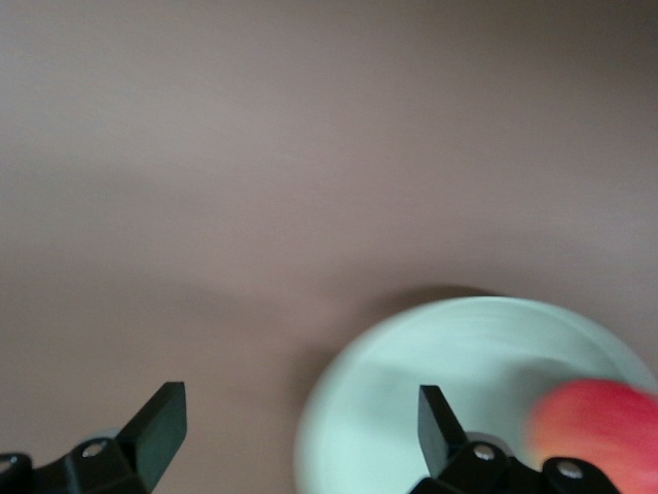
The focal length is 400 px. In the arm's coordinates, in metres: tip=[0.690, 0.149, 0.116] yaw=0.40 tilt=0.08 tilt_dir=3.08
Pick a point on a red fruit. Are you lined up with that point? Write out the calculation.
Red fruit: at (594, 421)
Spot straight below the gripper: (326, 323)
Offset right in the image: about 0.153 m
Offset up in the image: about -0.042 m
Image right, in the arm's axes = (cos(yaw), sin(yaw)) = (cos(0.40), sin(0.40)) = (0.921, 0.389)
Image up, in the arm's axes = (-sin(yaw), cos(yaw)) = (-0.389, 0.921)
Move = offset right * image right + offset up * image up = 0.153 * (0.921, 0.389) + (-0.042) * (-0.389, 0.921) = (0.157, 0.021) m
Goal = tip + move = (0.690, 0.149) + (0.157, 0.021) = (0.847, 0.170) m
Length of the move = sqrt(0.157^2 + 0.021^2) = 0.158 m
Lined up (within 0.02 m)? 0.158 >= 0.02, so no
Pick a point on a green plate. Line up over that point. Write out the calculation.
Green plate: at (495, 352)
Spot straight below the gripper: (326, 323)
Offset right in the image: about 0.111 m
Offset up in the image: about -0.017 m
Image right, in the arm's axes = (cos(yaw), sin(yaw)) = (cos(0.40), sin(0.40)) = (0.921, 0.389)
Image up, in the arm's axes = (-sin(yaw), cos(yaw)) = (-0.389, 0.921)
Move = offset right * image right + offset up * image up = 0.111 * (0.921, 0.389) + (-0.017) * (-0.389, 0.921) = (0.109, 0.028) m
Goal = tip + move = (0.690, 0.149) + (0.109, 0.028) = (0.799, 0.177) m
Length of the move = sqrt(0.109^2 + 0.028^2) = 0.113 m
Lined up before the move (within 0.02 m)? 0.113 >= 0.02, so no
